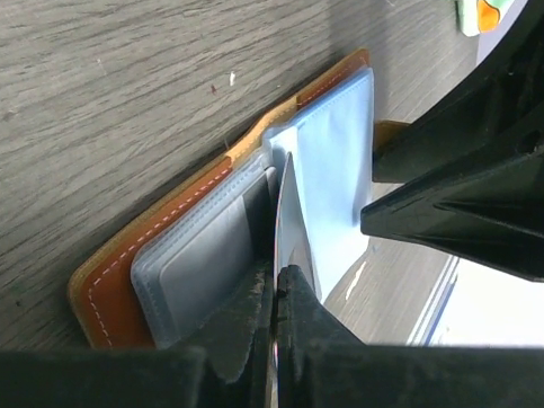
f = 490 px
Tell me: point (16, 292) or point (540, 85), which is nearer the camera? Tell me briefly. Comparing how far point (16, 292) and point (540, 85) are from the camera, the nearer is point (16, 292).
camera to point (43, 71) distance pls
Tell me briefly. From the lens, point (43, 71) is about 3.6 inches away.
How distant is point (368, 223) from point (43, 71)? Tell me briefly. Going straight from point (43, 71) to point (368, 223) covers 6.0 inches.
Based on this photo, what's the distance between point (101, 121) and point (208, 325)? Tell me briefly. The segment joining point (101, 121) and point (208, 325) has a length of 2.0 inches.
